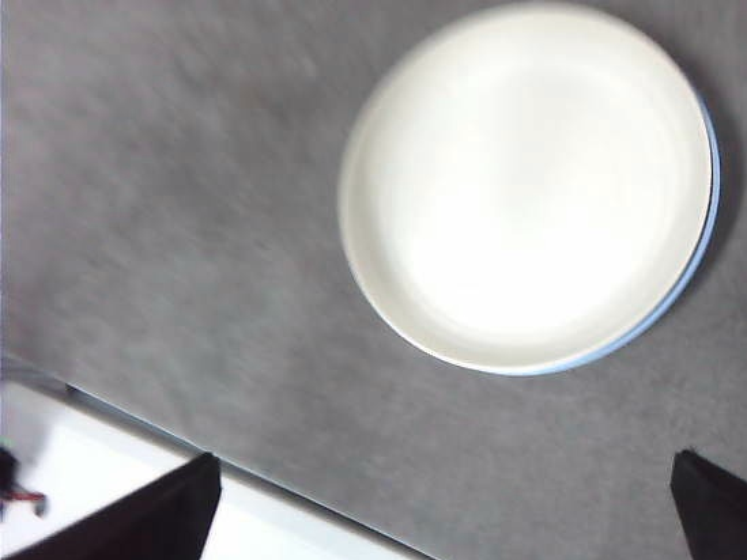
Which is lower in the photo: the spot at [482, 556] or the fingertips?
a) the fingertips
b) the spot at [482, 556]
b
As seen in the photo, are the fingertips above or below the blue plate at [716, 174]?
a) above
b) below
b
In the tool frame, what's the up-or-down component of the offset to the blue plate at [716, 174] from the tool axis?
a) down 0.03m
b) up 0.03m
b
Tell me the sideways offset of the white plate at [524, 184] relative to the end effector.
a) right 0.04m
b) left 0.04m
a
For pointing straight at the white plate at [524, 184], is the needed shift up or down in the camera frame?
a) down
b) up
b
